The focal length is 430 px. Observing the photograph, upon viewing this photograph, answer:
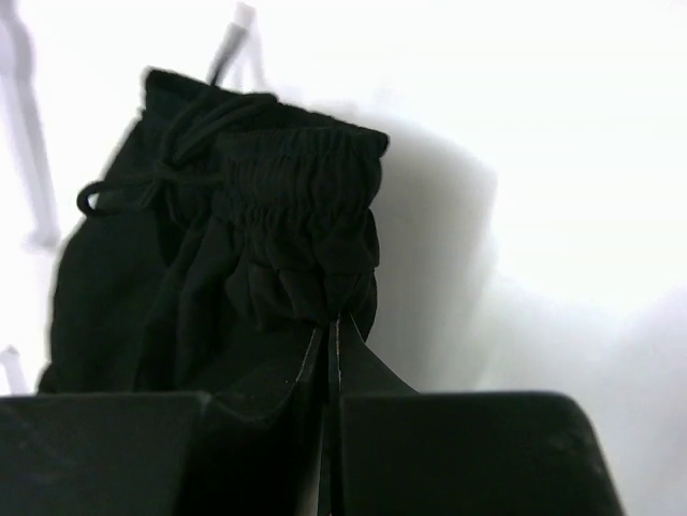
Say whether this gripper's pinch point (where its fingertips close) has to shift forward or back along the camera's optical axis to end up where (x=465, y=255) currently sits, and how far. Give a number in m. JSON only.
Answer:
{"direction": "forward", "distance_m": 0.063}

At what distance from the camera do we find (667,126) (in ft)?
0.53

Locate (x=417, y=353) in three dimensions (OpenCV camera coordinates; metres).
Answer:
(0.039, 0.051, 0.235)

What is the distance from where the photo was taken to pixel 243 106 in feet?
0.62

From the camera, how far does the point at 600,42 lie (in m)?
0.17

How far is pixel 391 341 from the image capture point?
242mm

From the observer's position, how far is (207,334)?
195 millimetres

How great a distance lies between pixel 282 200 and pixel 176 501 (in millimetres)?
120

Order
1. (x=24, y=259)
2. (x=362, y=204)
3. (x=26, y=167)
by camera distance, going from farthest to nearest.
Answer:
1. (x=24, y=259)
2. (x=26, y=167)
3. (x=362, y=204)

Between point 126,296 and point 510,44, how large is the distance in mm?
265

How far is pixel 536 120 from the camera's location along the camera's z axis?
0.18 m

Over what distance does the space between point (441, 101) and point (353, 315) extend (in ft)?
0.40

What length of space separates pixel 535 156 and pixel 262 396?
0.544 feet

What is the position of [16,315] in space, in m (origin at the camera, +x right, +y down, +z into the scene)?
(-0.385, 0.063, 0.490)

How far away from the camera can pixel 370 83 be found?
0.22m

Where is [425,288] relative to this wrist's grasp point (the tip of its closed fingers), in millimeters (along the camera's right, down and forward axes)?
(48, -5, 76)

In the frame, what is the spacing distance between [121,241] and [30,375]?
0.36 m

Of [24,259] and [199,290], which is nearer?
[199,290]

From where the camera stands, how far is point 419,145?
0.21 m

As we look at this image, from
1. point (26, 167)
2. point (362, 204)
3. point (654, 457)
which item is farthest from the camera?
point (26, 167)

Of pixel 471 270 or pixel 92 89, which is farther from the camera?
pixel 92 89

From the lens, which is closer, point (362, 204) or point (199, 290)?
point (362, 204)

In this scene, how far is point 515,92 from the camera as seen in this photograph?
18.7cm

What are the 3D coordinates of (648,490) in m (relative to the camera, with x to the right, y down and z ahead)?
(0.136, 0.103, 0.189)

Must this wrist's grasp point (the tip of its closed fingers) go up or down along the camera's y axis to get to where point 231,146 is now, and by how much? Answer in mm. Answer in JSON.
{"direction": "up", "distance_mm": 62}

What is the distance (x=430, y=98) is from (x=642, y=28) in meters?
0.09

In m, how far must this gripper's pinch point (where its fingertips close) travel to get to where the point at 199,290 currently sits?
0.07
